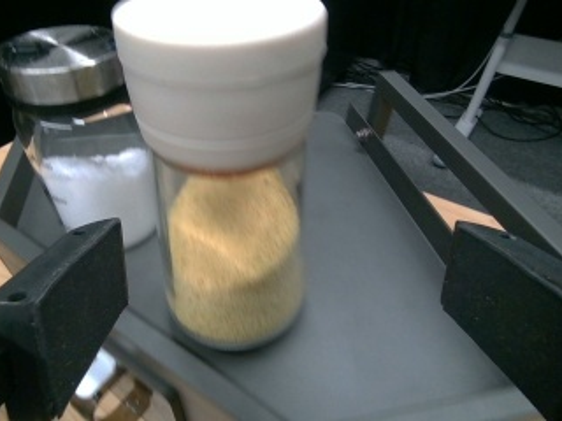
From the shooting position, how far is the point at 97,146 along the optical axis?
18.1 cm

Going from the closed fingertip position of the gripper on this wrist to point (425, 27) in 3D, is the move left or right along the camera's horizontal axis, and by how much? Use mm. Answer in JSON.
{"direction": "right", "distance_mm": 638}

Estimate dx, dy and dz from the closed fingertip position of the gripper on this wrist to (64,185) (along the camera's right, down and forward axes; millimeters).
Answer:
(-112, -20, 77)

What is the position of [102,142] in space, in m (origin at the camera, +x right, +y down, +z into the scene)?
(-0.088, -0.033, 0.182)

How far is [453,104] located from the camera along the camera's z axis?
73.70 inches

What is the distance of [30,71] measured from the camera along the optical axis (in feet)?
0.507

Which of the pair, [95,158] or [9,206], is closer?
[95,158]

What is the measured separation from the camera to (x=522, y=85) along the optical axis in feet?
6.042

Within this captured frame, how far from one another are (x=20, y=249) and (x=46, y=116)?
77mm

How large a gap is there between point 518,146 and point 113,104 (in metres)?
1.885

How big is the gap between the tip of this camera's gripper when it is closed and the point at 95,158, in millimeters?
121

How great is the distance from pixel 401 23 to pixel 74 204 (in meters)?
1.988

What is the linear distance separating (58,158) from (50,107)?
27 millimetres

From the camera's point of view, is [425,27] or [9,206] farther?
[425,27]

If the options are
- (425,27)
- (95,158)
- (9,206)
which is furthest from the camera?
(425,27)

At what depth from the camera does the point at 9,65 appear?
15.6cm

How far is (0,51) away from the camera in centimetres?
16.5

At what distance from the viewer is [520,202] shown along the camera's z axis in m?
0.249

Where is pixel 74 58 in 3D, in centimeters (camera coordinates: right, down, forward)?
(-9.3, -6.9, 16.5)

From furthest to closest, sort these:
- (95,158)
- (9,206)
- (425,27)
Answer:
(425,27), (9,206), (95,158)

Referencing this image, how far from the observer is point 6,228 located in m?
0.205

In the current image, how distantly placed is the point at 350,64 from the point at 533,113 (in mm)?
881

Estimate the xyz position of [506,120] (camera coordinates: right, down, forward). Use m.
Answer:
(1.048, -0.423, 1.860)

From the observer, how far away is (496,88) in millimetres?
1883

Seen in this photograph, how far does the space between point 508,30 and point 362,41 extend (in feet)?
2.278
